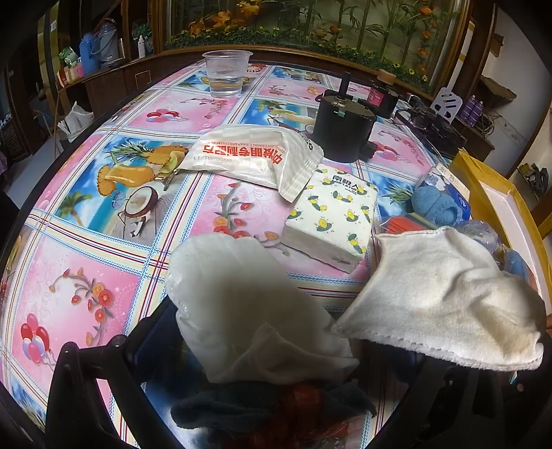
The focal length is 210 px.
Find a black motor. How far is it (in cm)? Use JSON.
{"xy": [345, 128], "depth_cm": 17.4}
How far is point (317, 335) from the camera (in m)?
0.091
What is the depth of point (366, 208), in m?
0.137
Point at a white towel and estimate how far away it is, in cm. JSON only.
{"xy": [445, 297], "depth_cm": 7.5}
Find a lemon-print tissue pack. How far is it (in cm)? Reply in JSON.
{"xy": [333, 214], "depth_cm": 12.9}
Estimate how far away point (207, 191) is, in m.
0.163
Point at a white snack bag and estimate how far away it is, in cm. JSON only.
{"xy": [252, 155], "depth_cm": 16.5}
